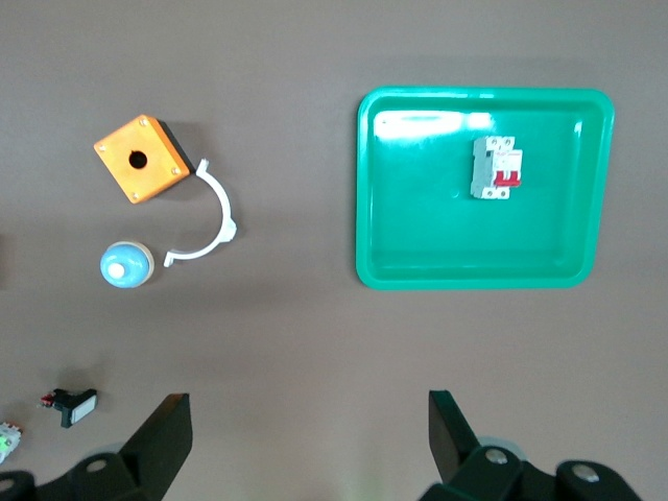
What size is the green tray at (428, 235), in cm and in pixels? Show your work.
Real span ~ 33.0 cm
Opposite edges: (357, 188), (603, 188)
Span in the image = 603 - 357 = 246 px
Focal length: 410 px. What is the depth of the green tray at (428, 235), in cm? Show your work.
Depth = focal length * real span / span in the image = 410 * 33.0 / 246 = 55.0 cm
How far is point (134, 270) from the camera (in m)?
0.52
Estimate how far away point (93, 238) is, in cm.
54.6
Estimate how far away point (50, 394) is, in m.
0.58
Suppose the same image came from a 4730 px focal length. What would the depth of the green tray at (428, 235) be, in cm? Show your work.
Depth = focal length * real span / span in the image = 4730 * 33.0 / 246 = 634.5 cm
